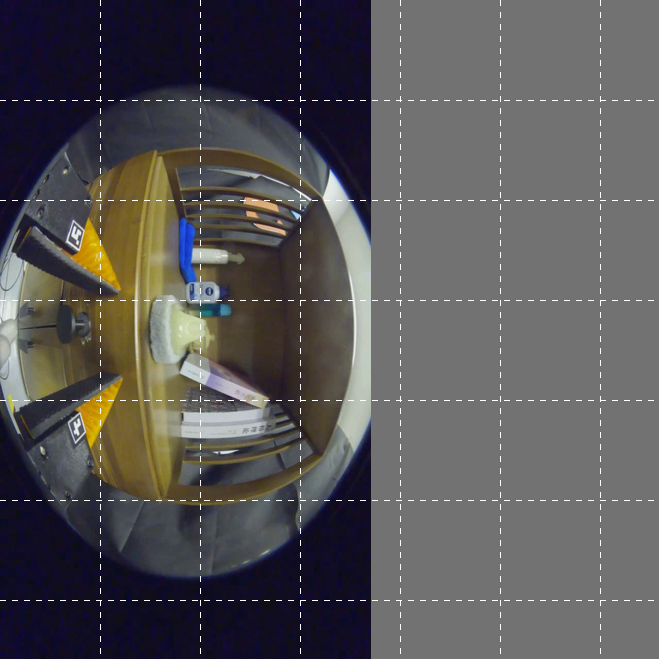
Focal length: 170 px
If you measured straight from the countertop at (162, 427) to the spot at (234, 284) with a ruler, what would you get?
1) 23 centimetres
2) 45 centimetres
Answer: 2
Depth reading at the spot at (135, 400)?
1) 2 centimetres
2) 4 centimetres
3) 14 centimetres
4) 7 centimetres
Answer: 3
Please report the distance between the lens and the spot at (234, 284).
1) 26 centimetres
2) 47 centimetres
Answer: 2
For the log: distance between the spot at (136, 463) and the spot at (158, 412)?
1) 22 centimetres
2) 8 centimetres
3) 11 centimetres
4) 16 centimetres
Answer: 2
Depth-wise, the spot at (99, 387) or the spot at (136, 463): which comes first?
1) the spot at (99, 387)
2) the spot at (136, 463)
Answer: 1
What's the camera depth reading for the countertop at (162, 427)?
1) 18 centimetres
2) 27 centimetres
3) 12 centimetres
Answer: 1
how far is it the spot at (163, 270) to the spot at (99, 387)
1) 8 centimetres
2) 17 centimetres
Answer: 2
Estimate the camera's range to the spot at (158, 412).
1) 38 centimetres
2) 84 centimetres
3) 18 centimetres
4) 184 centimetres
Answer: 3
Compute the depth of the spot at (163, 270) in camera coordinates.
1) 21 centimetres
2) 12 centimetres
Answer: 1
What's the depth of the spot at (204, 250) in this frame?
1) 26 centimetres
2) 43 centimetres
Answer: 2
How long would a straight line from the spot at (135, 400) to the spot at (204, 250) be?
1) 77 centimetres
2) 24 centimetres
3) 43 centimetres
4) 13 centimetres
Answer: 3
